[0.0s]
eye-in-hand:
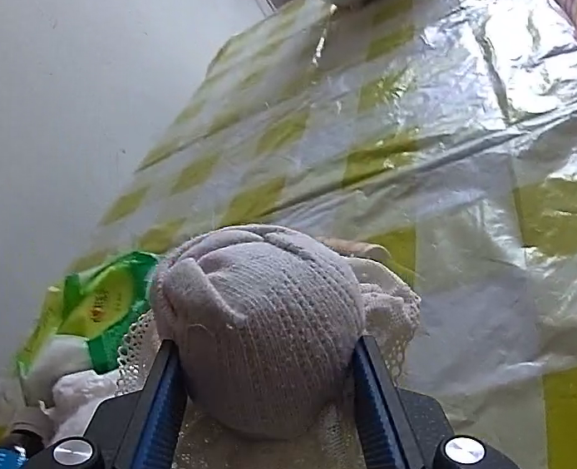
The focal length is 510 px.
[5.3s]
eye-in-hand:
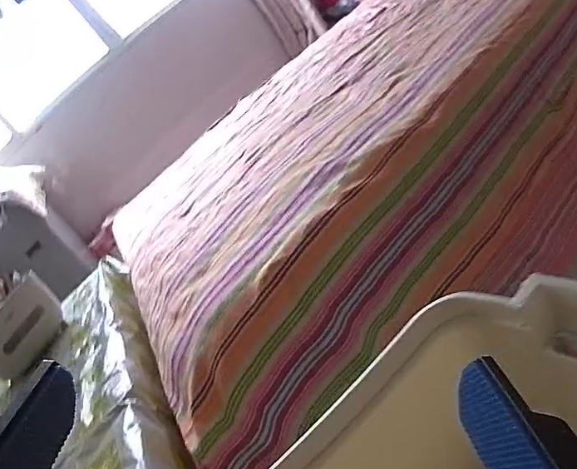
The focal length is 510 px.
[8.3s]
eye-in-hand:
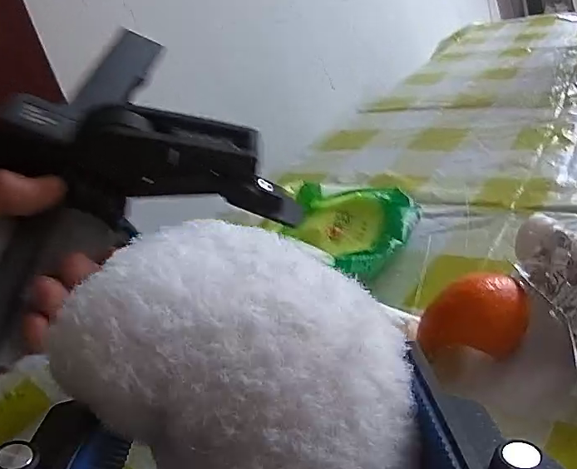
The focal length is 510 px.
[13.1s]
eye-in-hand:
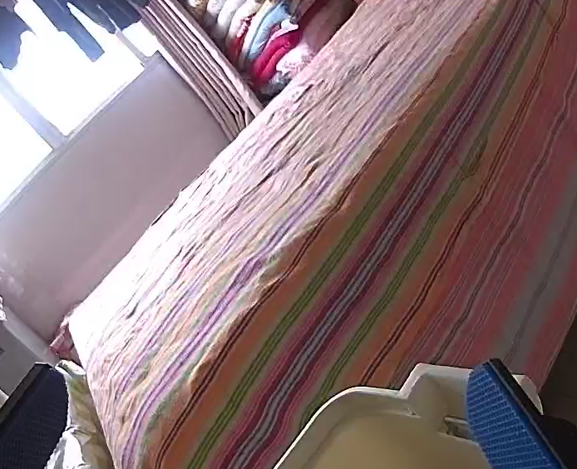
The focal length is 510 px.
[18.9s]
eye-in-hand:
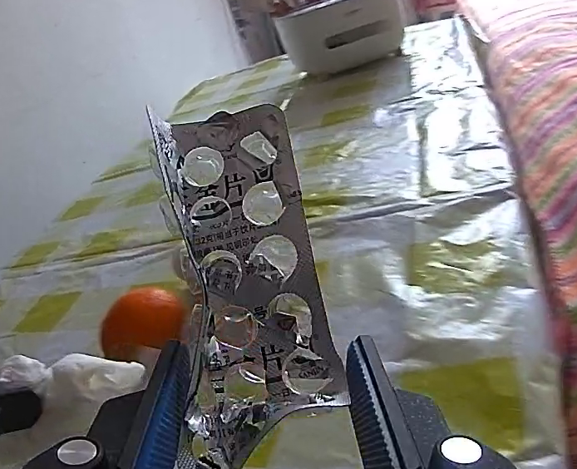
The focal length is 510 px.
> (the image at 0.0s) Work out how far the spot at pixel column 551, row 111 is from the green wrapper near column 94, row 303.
roughly 34 centimeters
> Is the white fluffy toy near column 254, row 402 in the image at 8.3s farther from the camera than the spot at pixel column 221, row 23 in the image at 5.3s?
no
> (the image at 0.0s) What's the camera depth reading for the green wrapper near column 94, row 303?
roughly 36 centimeters
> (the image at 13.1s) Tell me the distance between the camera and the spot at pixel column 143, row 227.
roughly 290 centimeters
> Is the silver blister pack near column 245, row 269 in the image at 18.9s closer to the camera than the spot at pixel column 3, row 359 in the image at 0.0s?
yes
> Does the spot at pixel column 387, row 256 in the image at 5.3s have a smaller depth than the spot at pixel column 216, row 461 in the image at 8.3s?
no
